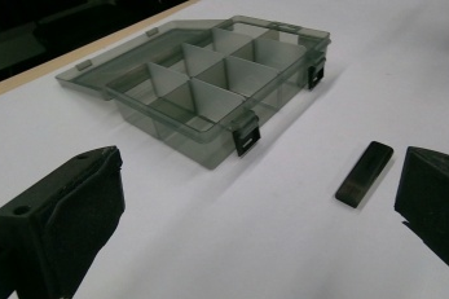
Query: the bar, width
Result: Roughly 17 mm.
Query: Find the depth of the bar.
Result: Roughly 200 mm.
